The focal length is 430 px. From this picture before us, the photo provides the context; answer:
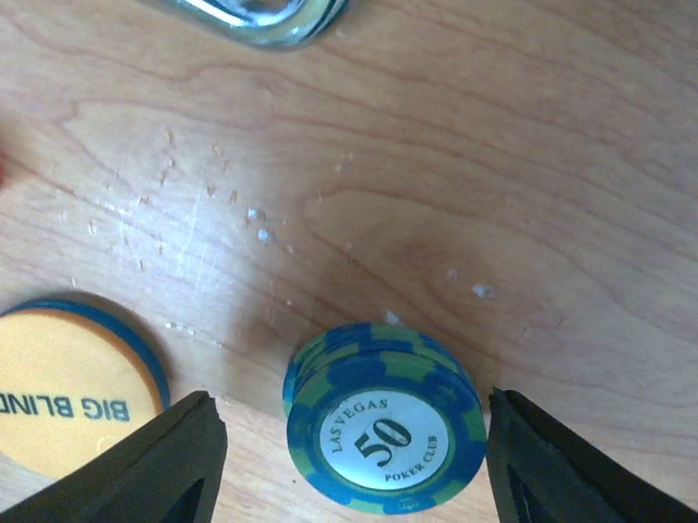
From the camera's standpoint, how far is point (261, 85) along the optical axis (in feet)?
0.262

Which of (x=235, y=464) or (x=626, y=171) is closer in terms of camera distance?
(x=626, y=171)

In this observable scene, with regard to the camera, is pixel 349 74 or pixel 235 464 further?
pixel 235 464

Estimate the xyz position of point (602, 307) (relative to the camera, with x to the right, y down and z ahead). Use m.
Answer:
(0.054, 0.010, 0.090)

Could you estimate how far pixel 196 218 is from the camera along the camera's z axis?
90 mm

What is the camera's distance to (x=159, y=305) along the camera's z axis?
0.098 m

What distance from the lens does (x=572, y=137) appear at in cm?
7.9

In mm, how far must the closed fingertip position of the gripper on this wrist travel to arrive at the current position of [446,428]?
21

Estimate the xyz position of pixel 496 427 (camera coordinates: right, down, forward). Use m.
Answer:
(0.032, 0.036, 0.092)

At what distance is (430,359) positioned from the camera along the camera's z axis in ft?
0.272

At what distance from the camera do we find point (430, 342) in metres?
0.090

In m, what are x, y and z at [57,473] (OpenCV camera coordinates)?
(-0.076, 0.055, 0.110)

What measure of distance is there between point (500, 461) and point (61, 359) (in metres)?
0.099

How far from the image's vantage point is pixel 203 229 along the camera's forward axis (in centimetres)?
9.1

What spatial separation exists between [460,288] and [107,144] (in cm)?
7.9

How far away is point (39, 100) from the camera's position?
0.084m

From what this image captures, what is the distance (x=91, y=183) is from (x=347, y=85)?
58 mm

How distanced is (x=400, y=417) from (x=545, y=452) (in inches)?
1.03

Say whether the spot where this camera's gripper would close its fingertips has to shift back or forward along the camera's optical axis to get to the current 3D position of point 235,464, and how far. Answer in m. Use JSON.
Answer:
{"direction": "forward", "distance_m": 0.018}

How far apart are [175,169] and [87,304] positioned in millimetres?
41

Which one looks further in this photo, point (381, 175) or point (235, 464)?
point (235, 464)

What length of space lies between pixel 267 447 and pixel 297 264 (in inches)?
2.06

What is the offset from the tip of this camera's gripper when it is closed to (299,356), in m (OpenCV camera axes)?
(-0.012, -0.012, 0.001)

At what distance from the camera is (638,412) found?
0.098 meters

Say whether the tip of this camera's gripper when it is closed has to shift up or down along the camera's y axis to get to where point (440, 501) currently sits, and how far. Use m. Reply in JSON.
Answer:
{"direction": "down", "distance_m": 0.018}
